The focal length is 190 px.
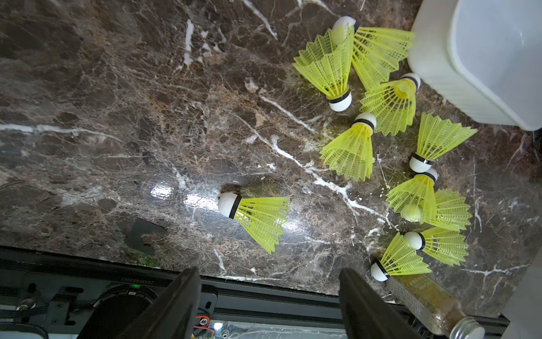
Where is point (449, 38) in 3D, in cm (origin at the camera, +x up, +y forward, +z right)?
(12.5, 19.3, 18.6)

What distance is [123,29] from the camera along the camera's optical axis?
0.17 m

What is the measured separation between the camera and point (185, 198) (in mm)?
224

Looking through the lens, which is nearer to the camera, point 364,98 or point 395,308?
point 364,98

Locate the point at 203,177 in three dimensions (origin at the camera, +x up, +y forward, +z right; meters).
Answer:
(-0.009, 0.224, -0.077)

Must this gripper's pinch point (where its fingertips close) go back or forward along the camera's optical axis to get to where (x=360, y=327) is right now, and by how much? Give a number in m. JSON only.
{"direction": "back", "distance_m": 0.018}

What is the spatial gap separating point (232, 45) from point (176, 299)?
0.697 ft

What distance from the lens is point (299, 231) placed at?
10.87 inches

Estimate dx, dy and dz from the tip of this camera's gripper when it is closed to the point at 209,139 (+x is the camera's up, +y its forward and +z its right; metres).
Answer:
(0.082, 0.120, -0.068)

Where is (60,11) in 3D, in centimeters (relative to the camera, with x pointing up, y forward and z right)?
(12.7, 16.1, -17.7)

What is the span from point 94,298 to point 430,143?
45.3cm

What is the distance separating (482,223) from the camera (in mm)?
393

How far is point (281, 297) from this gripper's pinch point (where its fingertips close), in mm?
245

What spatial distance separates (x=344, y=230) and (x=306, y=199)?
0.287 ft

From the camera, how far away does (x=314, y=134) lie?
0.817ft

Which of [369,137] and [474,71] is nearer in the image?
[369,137]

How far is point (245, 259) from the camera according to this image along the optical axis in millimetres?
264

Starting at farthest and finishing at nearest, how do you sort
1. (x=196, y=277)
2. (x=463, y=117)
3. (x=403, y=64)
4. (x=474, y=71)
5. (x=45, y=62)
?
(x=463, y=117), (x=474, y=71), (x=403, y=64), (x=45, y=62), (x=196, y=277)

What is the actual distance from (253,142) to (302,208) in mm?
114

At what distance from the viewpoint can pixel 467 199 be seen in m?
0.36

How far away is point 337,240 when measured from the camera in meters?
0.30

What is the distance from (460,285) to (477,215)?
0.16 meters

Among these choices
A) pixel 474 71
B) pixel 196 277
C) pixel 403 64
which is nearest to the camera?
pixel 196 277

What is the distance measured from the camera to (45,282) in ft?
0.64

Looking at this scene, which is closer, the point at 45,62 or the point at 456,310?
the point at 45,62

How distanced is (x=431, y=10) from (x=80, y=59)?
36.7cm

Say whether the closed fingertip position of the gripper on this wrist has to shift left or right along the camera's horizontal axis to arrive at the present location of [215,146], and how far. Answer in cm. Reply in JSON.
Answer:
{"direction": "left", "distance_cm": 6.1}
